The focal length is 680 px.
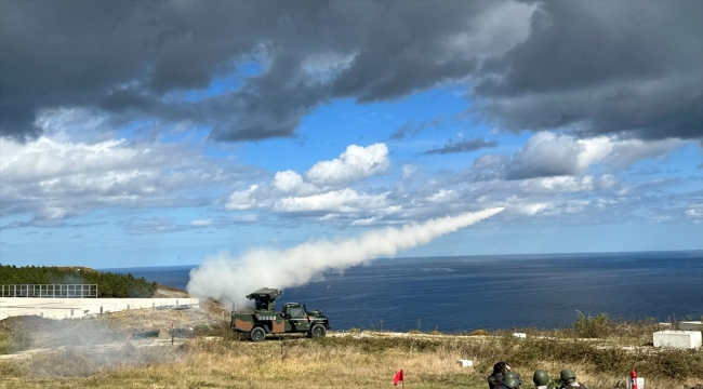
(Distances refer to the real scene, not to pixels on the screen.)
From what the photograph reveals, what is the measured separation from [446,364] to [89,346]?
17.0 m

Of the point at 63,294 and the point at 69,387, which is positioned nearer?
the point at 69,387

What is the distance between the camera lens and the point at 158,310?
48375mm

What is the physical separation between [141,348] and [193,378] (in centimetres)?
710

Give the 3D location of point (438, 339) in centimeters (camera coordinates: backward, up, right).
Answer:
(-3456, -737, 441)

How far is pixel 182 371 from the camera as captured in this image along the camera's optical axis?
2497 cm

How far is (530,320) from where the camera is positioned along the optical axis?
79.2 meters

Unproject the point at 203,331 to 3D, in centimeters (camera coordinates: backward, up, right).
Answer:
(-3866, -775, -837)

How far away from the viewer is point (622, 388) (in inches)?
818

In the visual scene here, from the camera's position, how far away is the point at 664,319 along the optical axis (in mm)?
73500

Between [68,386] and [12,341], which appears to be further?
[12,341]

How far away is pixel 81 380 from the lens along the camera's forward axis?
77.0ft

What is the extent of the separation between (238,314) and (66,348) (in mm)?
8805

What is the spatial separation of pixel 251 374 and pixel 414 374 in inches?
232

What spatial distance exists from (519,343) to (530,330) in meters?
10.5

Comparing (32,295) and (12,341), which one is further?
(32,295)

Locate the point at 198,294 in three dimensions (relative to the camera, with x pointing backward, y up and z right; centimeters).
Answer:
(-5512, -808, -1237)

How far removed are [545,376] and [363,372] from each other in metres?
10.1

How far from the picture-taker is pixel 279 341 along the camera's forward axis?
3400 cm

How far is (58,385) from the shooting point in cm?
2259

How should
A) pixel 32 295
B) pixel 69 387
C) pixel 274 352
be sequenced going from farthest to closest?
1. pixel 32 295
2. pixel 274 352
3. pixel 69 387

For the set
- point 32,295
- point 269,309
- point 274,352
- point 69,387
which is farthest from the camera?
point 32,295

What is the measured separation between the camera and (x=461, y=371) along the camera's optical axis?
83.4 ft
